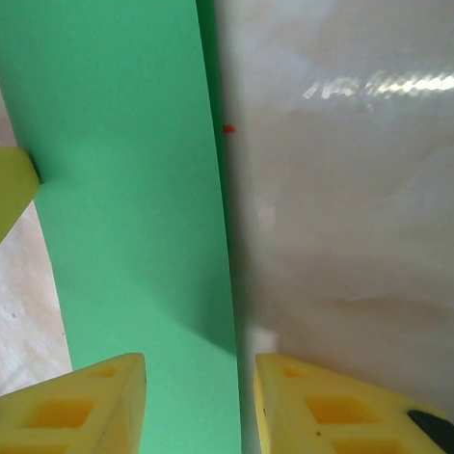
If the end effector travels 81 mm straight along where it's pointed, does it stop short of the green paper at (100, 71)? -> no
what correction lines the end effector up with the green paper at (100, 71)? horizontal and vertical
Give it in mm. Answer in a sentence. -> That's 27 mm to the left and 66 mm up.
